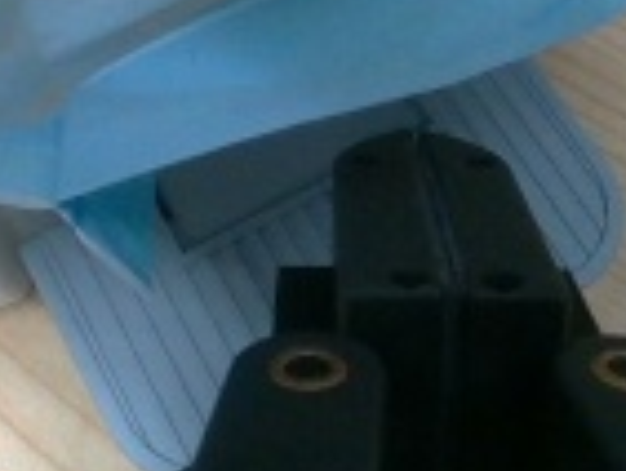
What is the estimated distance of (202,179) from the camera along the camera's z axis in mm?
112

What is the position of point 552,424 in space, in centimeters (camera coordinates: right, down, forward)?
(1.8, 1.4, 7.5)

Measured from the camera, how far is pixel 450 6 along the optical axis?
67 mm

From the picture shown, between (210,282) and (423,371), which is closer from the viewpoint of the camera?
(423,371)

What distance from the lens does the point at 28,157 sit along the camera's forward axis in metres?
0.077

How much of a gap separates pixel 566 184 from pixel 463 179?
43 mm

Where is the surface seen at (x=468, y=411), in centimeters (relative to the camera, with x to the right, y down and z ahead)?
(1.3, 1.4, 7.9)

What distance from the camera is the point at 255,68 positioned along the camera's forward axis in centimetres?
6.6

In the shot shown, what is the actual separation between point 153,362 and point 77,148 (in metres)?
0.033

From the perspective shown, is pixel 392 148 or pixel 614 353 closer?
pixel 614 353

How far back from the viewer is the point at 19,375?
0.409ft

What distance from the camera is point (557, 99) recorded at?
0.453 feet

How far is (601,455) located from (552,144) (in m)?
0.075

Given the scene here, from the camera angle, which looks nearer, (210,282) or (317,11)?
(317,11)

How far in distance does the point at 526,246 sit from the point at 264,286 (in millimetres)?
33

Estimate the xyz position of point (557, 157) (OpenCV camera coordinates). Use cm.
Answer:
(3.4, -1.1, 13.4)

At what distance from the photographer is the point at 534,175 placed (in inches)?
5.14

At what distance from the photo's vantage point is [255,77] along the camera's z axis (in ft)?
0.217

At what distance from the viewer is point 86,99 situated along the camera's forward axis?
79 millimetres
